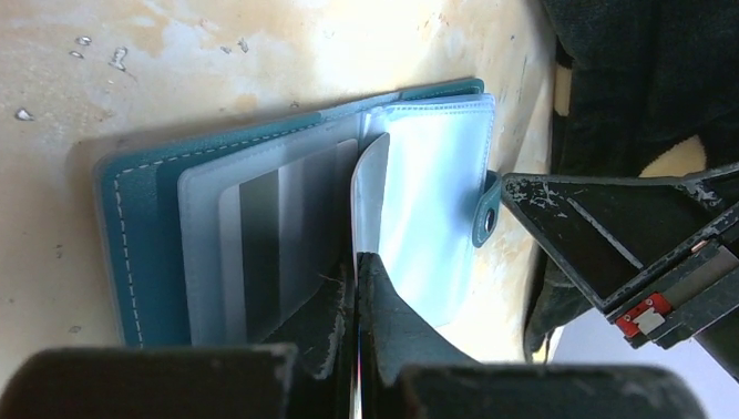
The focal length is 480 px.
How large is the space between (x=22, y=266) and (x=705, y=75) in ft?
0.82

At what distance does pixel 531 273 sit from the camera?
36.8 cm

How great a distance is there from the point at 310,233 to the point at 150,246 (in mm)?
48

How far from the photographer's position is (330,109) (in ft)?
0.44

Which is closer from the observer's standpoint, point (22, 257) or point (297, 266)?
point (22, 257)

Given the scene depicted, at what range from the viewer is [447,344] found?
0.08m

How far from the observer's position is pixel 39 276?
86 mm

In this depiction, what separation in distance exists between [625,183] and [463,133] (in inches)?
3.27

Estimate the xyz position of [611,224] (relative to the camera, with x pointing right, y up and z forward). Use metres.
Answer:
(0.105, -0.006, 0.210)

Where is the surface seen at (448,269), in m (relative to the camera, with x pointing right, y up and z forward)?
(0.033, -0.026, 0.206)

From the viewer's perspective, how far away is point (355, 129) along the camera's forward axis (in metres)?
0.14

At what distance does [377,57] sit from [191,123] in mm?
66

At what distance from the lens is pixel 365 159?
0.481 feet

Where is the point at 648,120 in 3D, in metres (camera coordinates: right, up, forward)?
(0.145, 0.046, 0.250)

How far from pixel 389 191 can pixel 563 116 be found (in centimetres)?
17.8

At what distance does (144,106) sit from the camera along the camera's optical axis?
3.65 inches

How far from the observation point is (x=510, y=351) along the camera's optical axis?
15.31 inches

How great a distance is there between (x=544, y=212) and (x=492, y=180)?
29mm

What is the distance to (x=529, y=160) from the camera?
28.9cm

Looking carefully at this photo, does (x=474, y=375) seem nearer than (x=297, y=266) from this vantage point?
Yes

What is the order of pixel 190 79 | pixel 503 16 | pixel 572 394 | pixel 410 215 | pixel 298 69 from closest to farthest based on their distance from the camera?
pixel 572 394 → pixel 190 79 → pixel 298 69 → pixel 410 215 → pixel 503 16

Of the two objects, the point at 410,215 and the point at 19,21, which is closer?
the point at 19,21

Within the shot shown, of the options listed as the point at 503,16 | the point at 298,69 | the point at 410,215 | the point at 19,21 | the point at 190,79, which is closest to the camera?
the point at 19,21
